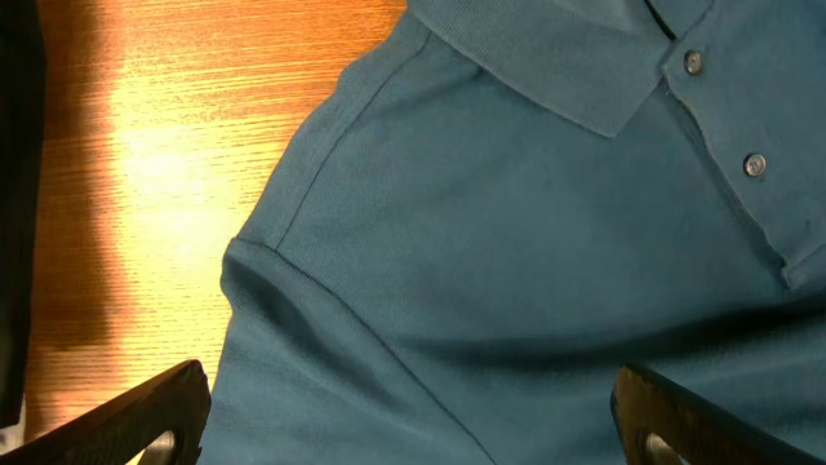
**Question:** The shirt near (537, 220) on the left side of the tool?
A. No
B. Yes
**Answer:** A.

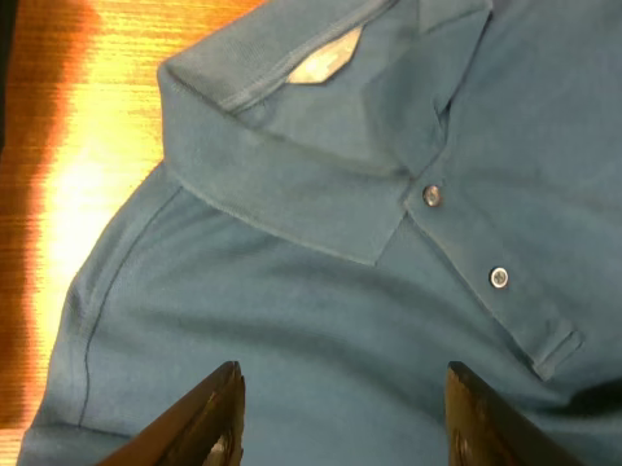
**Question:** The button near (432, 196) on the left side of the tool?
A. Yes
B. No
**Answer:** B.

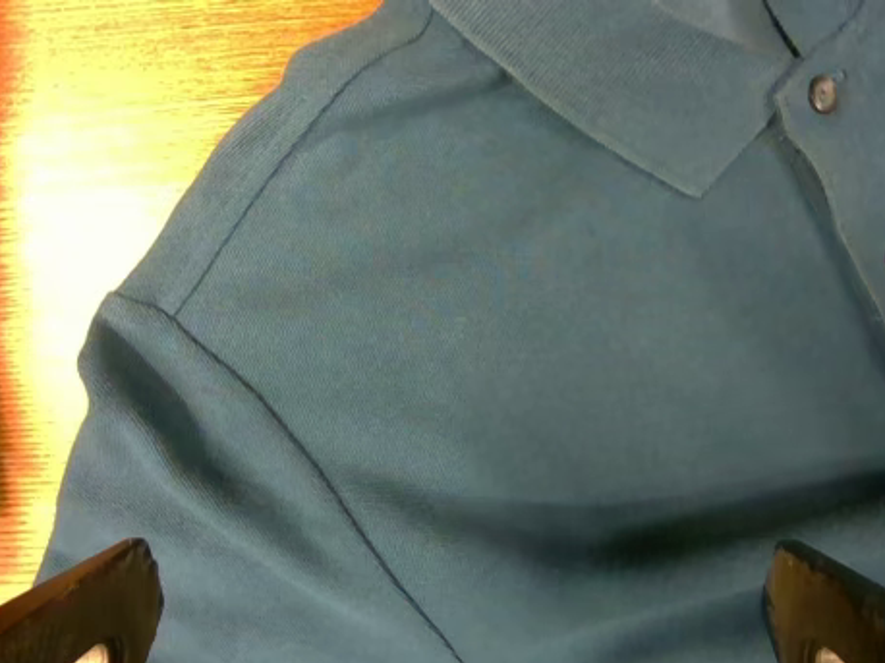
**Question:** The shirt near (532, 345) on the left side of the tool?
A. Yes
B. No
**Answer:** B.

